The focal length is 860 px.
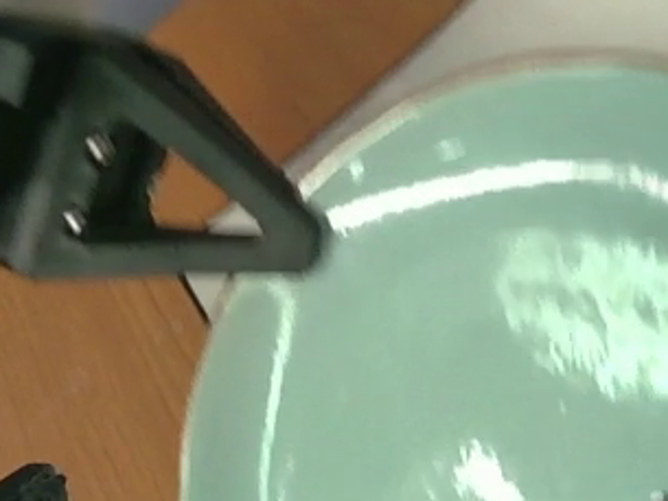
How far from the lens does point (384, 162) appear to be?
0.238 metres

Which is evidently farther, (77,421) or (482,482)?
(77,421)

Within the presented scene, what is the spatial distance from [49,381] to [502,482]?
0.752 feet

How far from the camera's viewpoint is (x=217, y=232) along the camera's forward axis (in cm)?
24.2

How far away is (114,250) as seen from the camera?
0.235 meters

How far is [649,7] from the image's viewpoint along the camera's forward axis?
0.292 m

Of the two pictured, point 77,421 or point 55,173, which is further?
point 77,421

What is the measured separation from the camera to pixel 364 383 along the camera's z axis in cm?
25.3

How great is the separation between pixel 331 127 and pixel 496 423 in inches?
6.71

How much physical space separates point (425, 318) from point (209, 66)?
0.754ft

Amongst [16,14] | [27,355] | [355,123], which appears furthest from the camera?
[27,355]

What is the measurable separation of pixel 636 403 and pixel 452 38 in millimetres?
170

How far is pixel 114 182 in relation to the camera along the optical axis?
245 millimetres

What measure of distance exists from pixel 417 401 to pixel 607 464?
55 mm

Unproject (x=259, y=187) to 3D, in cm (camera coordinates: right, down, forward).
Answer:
(-2.0, -1.7, 23.2)

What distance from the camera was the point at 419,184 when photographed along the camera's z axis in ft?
0.789

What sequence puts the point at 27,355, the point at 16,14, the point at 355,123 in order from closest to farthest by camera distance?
the point at 16,14, the point at 355,123, the point at 27,355

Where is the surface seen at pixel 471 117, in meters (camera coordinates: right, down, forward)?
(0.037, -0.036, 0.227)

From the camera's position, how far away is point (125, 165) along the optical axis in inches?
9.70

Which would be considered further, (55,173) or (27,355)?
(27,355)

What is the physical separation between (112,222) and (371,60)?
6.52 inches

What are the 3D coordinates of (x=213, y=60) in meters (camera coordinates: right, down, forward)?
(-0.060, -0.096, 0.429)

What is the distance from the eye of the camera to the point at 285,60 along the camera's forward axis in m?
0.402
